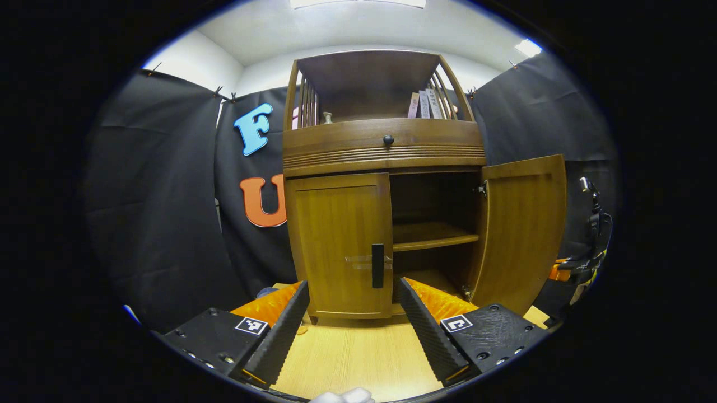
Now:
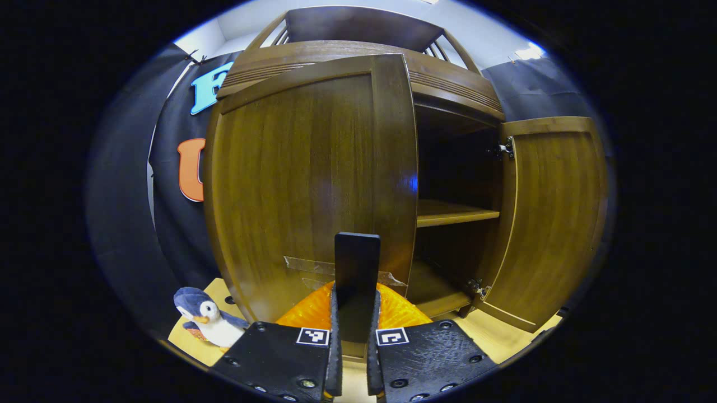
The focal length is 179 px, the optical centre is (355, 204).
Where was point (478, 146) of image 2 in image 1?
[468, 184]
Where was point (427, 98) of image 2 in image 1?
[414, 168]
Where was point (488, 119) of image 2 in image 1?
[469, 167]
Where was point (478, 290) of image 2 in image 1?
[467, 292]
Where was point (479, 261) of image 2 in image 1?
[468, 270]
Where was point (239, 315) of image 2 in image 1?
hidden
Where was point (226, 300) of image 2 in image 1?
hidden
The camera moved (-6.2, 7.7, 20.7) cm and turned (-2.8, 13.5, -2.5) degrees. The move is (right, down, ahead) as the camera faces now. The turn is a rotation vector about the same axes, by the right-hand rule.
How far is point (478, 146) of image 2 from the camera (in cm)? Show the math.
Match in image 1: (468, 184)
Lens distortion: too large to triangulate
Estimated depth ≈ 33.2 cm
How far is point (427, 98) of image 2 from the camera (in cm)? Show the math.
Match in image 1: (414, 168)
Lens distortion: too large to triangulate
Estimated depth ≈ 22.2 cm
